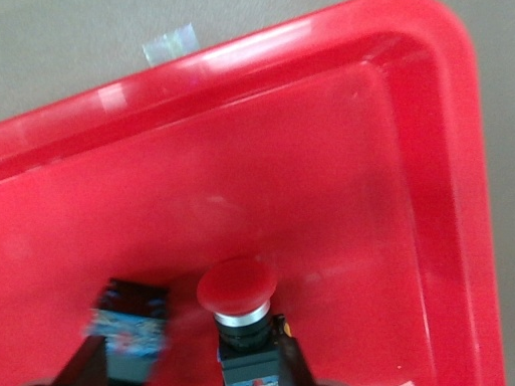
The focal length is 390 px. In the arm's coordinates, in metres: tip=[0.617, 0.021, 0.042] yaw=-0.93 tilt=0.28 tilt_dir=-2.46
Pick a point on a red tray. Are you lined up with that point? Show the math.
Red tray: pixel (310, 145)
Where the gripper would land: (196, 290)
Error right in the picture ≈ 0.057 m
Error up in the picture ≈ 0.078 m
Picture right, in the arm's axes = (cos(yaw), sin(yaw)) = (cos(-0.93), sin(-0.93)) = (0.598, -0.802)
Picture up, in the arm's axes = (-sin(yaw), cos(yaw)) = (0.802, 0.598)
Move = error right × picture right + error up × picture up = 0.057 × (0.598, -0.802) + 0.078 × (0.802, 0.598) = (0.097, 0.001) m
Goal = tip + move = (0.617, 0.021) + (0.097, 0.001) = (0.714, 0.022) m
Distance to move = √(0.097² + 0.001²) = 0.097 m
Lined up (within 0.02 m)? 0.097 ≥ 0.02, so no
